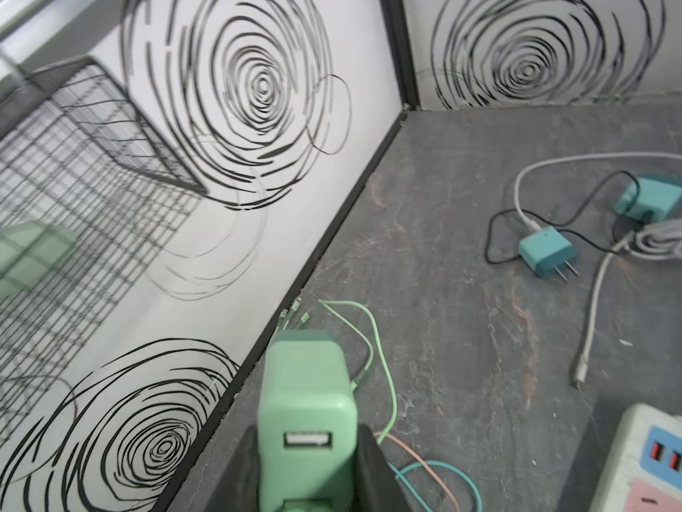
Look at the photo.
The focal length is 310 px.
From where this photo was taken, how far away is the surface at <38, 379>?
295 mm or so.

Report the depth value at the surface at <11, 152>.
Roughly 232 mm from the viewpoint.

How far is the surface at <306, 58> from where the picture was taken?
Close to 475 mm.

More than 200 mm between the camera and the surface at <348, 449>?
no

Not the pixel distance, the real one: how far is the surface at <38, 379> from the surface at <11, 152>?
Looks like 221 mm.

